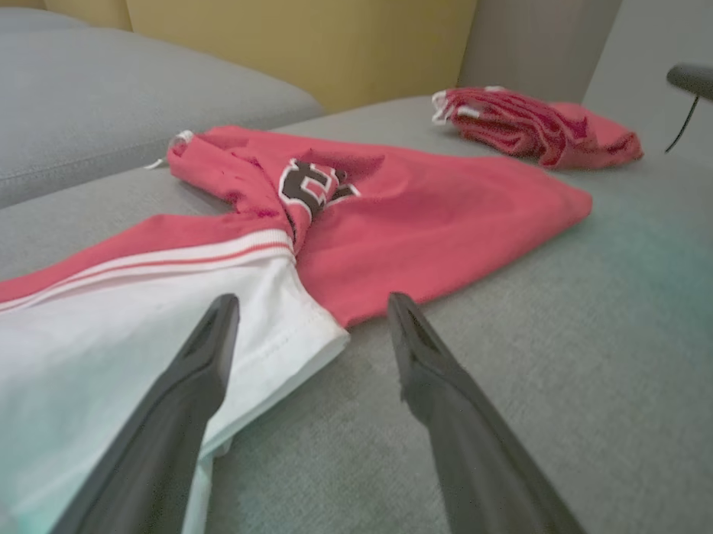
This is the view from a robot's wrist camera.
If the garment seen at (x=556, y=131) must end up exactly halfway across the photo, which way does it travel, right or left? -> left
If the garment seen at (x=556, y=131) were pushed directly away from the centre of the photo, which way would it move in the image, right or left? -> right
